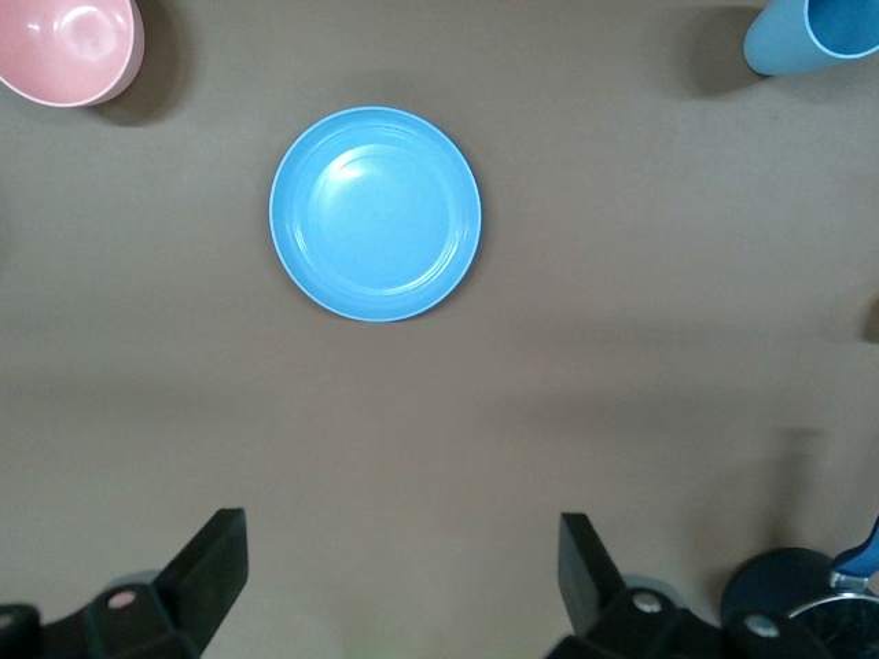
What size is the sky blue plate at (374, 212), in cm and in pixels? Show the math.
Actual size ≈ 20.1 cm
Edges: (375, 107), (375, 321)
Size in pixels = 321 − 107 = 214 px
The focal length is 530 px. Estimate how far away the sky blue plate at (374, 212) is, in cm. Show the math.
Depth = focal length × actual size ÷ size in pixels = 530 × 20.1 ÷ 214 = 49.8 cm
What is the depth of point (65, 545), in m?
0.602
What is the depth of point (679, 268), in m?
0.538
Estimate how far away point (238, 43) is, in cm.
48.7
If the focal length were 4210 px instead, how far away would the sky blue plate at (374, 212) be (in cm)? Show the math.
Depth = focal length × actual size ÷ size in pixels = 4210 × 20.1 ÷ 214 = 395.4 cm
